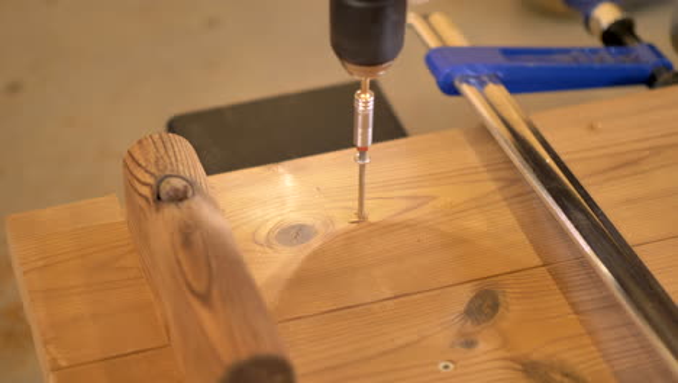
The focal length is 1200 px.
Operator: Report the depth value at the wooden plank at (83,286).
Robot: 52.2 centimeters
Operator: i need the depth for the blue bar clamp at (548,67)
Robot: 66.0 centimeters
